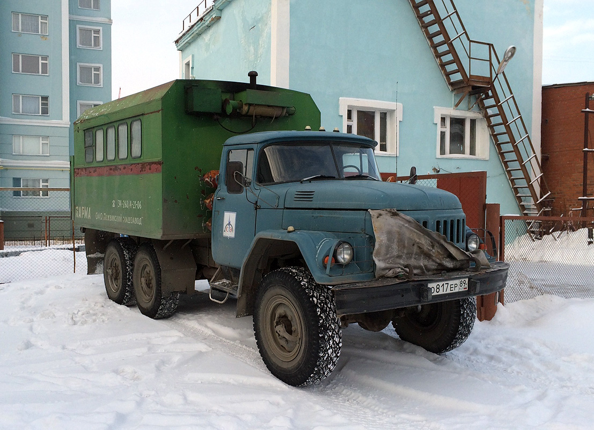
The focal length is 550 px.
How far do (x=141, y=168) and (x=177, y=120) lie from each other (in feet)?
3.19

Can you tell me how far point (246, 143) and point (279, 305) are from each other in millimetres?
2047

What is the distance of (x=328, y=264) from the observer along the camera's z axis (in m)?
4.66

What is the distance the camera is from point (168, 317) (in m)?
7.92

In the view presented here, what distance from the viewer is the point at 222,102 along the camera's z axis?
7.32 m

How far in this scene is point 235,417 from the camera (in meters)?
4.29

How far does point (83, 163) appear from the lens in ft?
32.0

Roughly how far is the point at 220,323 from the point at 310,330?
285cm

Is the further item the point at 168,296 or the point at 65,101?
the point at 65,101

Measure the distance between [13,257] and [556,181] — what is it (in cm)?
1582

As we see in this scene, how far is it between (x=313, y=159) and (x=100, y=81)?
2939 centimetres

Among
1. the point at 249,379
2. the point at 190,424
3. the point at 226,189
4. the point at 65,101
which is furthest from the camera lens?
the point at 65,101

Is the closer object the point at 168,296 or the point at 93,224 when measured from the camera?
the point at 168,296

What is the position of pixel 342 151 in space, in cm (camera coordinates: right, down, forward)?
(52, -73, 628)

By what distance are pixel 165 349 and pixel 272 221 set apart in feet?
6.39

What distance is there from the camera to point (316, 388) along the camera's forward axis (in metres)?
5.20

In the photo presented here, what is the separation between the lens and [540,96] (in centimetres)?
1723

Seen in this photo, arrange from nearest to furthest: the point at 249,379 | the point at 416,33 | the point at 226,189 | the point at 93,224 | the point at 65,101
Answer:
the point at 249,379
the point at 226,189
the point at 93,224
the point at 416,33
the point at 65,101

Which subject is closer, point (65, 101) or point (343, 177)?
point (343, 177)

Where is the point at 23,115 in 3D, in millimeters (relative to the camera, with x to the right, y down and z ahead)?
(-14537, -5288, 29094)

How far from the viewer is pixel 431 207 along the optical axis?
17.3ft

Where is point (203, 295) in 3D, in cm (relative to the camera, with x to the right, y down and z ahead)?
(-168, 144, 977)

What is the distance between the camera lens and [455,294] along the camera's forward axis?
16.4 ft
